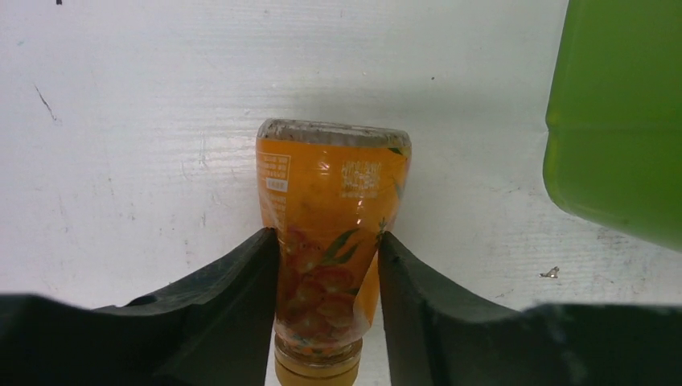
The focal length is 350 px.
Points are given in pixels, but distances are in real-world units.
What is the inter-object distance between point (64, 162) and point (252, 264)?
0.429ft

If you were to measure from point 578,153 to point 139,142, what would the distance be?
0.672ft

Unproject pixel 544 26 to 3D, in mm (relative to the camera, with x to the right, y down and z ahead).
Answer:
(101, -84, 169)

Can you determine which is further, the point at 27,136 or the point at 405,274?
the point at 27,136

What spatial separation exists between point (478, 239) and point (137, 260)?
0.178 meters

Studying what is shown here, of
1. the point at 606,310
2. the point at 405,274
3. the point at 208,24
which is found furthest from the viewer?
the point at 208,24

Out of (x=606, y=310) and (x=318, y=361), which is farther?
(x=318, y=361)

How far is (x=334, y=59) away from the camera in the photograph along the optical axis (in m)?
0.166

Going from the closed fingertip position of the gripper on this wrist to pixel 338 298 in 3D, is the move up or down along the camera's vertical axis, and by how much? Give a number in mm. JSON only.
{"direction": "down", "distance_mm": 19}

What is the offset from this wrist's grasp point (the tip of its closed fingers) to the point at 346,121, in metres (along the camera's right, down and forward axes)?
(0.009, -0.054, 0.022)

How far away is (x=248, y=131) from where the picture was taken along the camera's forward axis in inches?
6.68

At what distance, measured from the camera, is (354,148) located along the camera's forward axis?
11.2cm

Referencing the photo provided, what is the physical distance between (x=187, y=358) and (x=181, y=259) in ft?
0.422

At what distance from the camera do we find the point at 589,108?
0.148 m

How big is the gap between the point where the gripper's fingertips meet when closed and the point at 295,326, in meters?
0.039

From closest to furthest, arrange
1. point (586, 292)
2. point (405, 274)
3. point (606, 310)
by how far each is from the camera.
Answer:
point (606, 310) → point (405, 274) → point (586, 292)

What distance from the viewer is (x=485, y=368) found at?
0.154ft

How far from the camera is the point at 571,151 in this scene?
15.9cm

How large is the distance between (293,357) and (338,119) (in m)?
0.109

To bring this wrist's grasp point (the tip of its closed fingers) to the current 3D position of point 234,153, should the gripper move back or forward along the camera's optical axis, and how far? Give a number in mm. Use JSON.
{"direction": "forward", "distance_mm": 22}

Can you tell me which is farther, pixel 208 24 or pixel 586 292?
pixel 586 292

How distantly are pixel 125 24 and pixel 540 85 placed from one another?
20.2 centimetres

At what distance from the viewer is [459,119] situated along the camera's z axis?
174 mm

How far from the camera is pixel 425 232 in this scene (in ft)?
0.598

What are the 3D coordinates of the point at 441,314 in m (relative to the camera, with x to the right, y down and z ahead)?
(0.018, 0.021, 0.061)

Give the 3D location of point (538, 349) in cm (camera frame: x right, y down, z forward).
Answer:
(2.0, 1.5, 3.5)

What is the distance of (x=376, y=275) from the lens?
0.134 m
